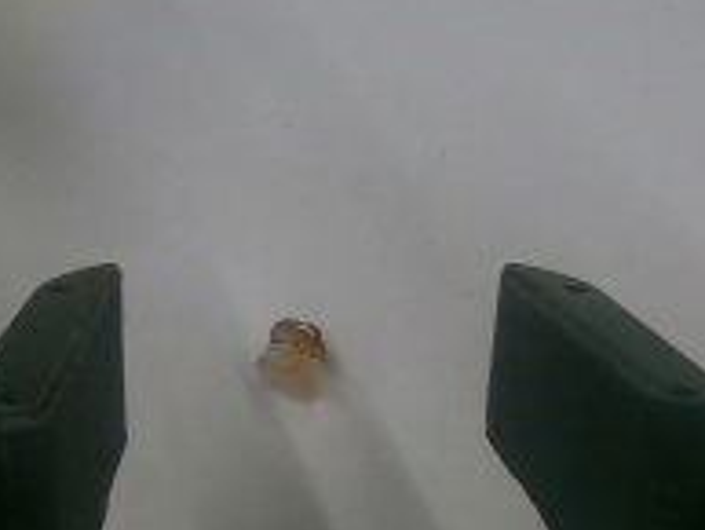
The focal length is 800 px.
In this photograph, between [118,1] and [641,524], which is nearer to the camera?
[641,524]

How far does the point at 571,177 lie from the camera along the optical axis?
0.171 metres

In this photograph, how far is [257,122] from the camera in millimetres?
181

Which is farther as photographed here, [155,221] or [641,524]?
[155,221]

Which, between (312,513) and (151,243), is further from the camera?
(151,243)

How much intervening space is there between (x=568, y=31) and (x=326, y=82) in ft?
0.191

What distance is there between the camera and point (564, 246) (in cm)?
16.1

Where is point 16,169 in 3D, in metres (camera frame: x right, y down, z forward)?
(-0.077, -0.022, 0.173)

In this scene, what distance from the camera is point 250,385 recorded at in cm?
14.3

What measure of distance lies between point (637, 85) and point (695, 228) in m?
0.040

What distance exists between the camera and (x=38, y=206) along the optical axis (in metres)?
0.167

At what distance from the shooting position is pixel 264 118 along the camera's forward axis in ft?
0.597

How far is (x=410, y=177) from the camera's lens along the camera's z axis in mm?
172

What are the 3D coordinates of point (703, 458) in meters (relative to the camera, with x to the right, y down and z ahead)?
(0.027, 0.015, 0.068)

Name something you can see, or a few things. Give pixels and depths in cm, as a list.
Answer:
- small bead (294,360): 13.7 cm

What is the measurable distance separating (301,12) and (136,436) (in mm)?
119

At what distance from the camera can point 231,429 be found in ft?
0.451
